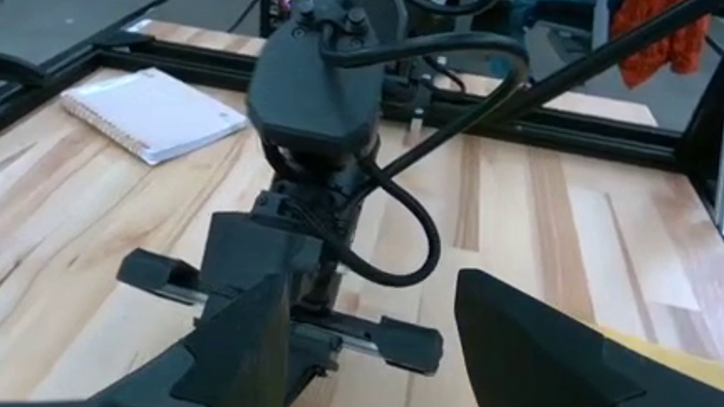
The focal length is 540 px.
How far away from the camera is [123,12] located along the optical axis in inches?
131.42

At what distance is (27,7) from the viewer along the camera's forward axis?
323.0 centimetres

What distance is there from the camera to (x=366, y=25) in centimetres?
25.7

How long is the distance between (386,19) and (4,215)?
359mm

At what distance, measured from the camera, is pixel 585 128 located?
2.204 feet

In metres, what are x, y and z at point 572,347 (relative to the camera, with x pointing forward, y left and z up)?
(0.073, -0.027, -0.019)

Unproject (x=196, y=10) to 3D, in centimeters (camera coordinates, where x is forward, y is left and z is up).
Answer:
(338.2, 105.8, 123.1)

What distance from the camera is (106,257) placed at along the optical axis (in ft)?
1.352

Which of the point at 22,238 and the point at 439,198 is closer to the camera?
the point at 22,238

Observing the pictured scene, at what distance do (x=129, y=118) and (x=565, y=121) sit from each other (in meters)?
0.508

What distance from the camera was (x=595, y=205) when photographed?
56.4 cm

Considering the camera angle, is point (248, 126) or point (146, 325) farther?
point (248, 126)

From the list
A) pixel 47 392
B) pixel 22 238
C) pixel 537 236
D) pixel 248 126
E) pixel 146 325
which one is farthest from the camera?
pixel 248 126

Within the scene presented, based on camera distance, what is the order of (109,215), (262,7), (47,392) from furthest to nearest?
(262,7)
(109,215)
(47,392)

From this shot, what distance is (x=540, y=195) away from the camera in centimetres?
56.6

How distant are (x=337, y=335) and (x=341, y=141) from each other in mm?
104

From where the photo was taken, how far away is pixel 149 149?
525 mm

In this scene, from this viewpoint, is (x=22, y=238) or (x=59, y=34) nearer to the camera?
(x=22, y=238)

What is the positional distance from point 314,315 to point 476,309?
20.5cm

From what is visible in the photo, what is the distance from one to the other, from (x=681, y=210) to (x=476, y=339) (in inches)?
22.53

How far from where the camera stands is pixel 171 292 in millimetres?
293

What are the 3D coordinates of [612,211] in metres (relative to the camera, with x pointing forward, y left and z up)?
(0.559, -0.248, -0.008)

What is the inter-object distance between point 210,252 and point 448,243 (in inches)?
10.85
